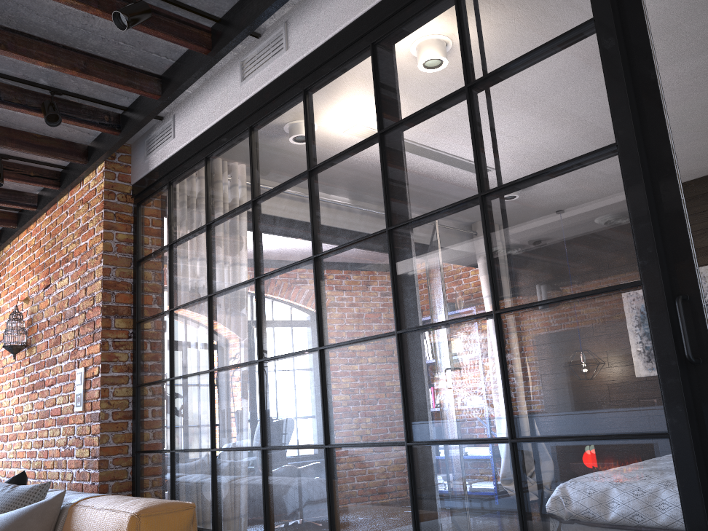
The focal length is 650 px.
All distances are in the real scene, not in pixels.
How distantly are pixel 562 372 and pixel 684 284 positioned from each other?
0.39 metres

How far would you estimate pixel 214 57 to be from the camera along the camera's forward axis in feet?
9.75

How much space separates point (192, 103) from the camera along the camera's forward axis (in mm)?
3554

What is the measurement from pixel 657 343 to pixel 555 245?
1.29ft

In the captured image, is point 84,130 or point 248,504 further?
point 84,130

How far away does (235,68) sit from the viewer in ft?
10.6

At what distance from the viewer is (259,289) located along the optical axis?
2932 millimetres

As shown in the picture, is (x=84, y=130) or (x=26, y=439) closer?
(x=84, y=130)

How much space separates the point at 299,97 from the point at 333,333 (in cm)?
107

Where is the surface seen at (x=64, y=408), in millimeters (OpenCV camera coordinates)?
(-1836, 905, 4081)

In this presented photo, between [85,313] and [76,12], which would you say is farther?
[85,313]

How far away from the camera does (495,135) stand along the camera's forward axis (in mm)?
2030

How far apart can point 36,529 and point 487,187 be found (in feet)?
8.06

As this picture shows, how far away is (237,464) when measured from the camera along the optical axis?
292cm

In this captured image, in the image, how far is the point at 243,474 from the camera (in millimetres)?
2874

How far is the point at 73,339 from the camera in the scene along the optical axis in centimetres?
410

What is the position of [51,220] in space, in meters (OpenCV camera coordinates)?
(-2.20, -0.33, 4.69)

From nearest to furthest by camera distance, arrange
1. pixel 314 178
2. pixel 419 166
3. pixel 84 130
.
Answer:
pixel 419 166 → pixel 314 178 → pixel 84 130

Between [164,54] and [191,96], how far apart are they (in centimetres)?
39

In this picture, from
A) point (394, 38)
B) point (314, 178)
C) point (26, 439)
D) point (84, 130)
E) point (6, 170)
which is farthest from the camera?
point (26, 439)

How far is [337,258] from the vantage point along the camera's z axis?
2544 mm

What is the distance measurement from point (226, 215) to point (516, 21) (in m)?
1.73

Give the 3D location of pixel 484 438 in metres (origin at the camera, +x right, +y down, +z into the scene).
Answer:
(0.39, 0.52, 1.94)
